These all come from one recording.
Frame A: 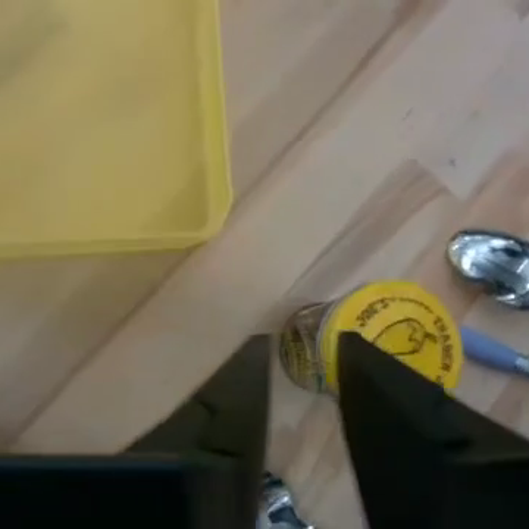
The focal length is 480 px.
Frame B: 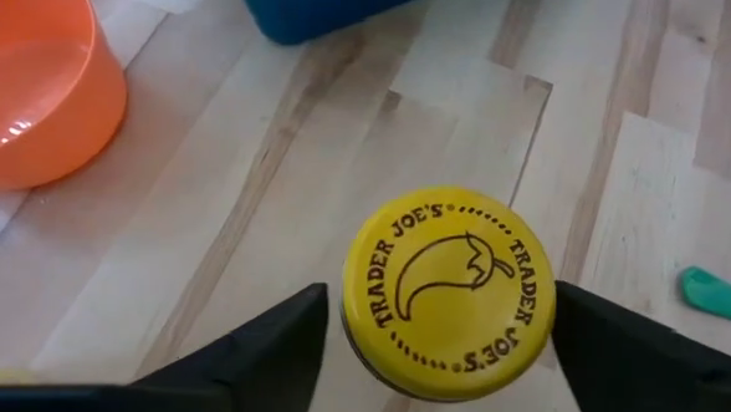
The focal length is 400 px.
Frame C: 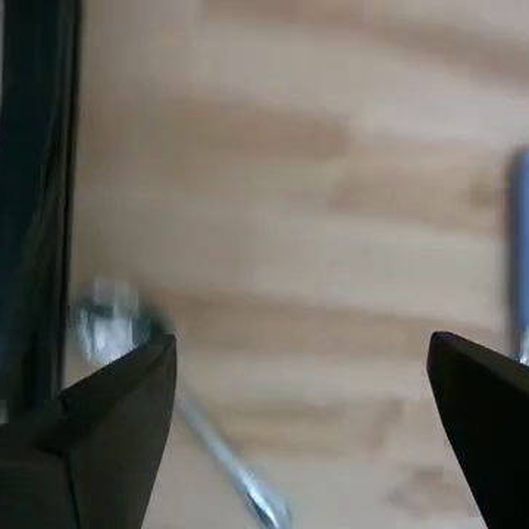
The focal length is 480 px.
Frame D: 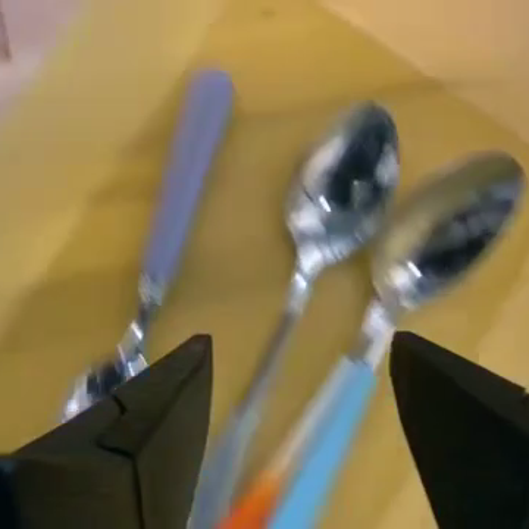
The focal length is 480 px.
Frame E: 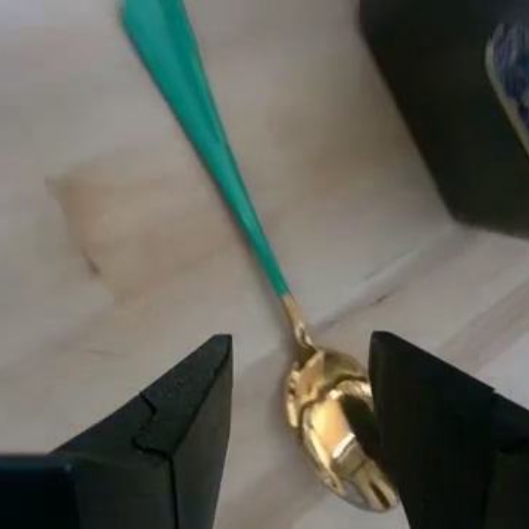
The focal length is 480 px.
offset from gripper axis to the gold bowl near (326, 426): 15 millimeters to the right, then 63 millimeters down
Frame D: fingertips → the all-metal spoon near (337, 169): 85 millimeters
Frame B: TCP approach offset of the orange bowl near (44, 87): 133 millimeters
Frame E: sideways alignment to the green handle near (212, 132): 27 millimeters to the left
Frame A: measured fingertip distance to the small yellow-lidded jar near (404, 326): 63 millimeters
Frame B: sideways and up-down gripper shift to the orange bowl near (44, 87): 205 millimeters to the left, then 53 millimeters up
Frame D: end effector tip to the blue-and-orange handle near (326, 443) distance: 92 millimeters
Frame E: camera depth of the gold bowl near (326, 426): 181 millimeters
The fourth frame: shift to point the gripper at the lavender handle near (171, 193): 43 millimeters to the left, then 21 millimeters up
